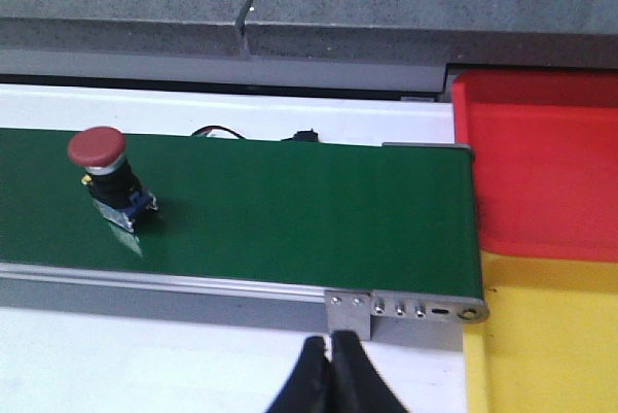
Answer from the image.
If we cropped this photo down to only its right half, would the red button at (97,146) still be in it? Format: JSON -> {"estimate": "no"}
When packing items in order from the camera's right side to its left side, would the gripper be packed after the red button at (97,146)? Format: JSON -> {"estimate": "no"}
